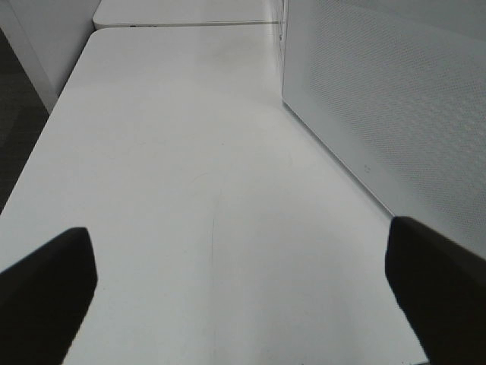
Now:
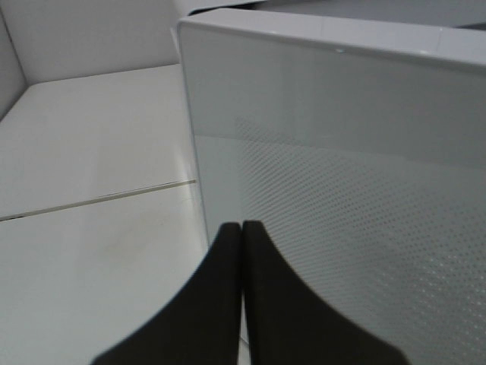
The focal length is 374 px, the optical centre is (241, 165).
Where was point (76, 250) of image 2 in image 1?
[194, 53]
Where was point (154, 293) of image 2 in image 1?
[244, 85]
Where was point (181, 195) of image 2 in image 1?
[265, 31]
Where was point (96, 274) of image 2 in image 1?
[208, 69]
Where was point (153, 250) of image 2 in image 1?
[244, 62]
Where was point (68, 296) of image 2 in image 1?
[192, 78]
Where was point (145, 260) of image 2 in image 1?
[239, 67]
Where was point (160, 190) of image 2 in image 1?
[252, 25]
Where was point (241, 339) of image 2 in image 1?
[294, 114]
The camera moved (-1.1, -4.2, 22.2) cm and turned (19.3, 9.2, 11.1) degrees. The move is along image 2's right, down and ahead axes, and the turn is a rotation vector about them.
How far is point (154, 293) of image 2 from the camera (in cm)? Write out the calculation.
Same point in image 1: (244, 85)
Lens distortion: small
Corrected for the turn = (244, 85) rotated by (-19.3, -9.2, -11.1) degrees = (180, 219)
Parallax in y = 219 − 293 = -74 px
Pixels from centre = 219 − 165 = 54 px
Depth = (focal length × move down − pixels from centre × move ahead) / parallax = (374 × (-4.2) − 54 × 22.2) / (-74) = (-1570.8 − 1198.8) / (-74) = -2769.6 / (-74) = 37.4 cm
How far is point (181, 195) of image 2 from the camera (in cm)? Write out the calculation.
Same point in image 1: (265, 31)
Lens distortion: small
Corrected for the turn = (265, 31) rotated by (-19.3, -9.2, -11.1) degrees = (192, 165)
Parallax in y = 165 − 195 = -30 px
Pixels from centre = 165 − 165 = 0 px
Depth = (focal length × move down − pixels from centre × move ahead) / parallax = (374 × (-4.2) − 0 × 22.2) / (-30) = (-1570.8 − 0) / (-30) = -1570.8 / (-30) = 52.4 cm
